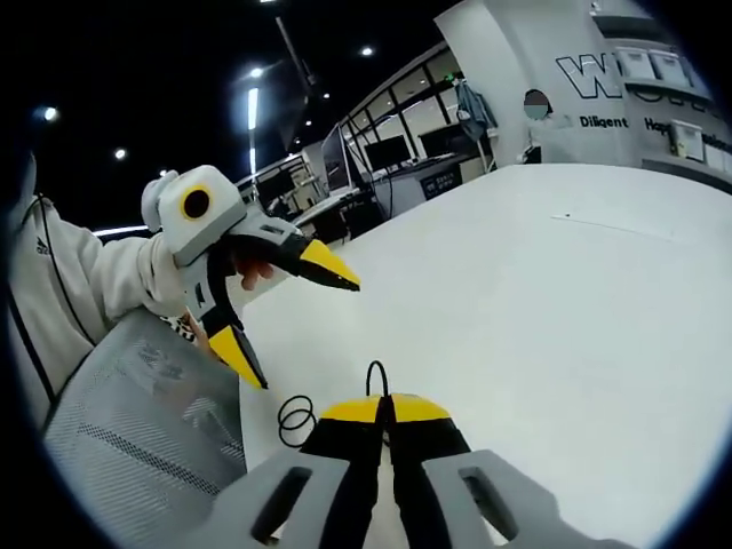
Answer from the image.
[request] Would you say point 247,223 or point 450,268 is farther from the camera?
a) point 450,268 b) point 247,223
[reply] a
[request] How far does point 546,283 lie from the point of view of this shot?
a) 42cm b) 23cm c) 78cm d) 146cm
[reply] b
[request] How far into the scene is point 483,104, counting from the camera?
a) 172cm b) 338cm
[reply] a
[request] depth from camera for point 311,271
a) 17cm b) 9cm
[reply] a
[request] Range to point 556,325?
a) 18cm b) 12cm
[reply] a
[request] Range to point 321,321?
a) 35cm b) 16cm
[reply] a
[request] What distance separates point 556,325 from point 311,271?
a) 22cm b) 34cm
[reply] a
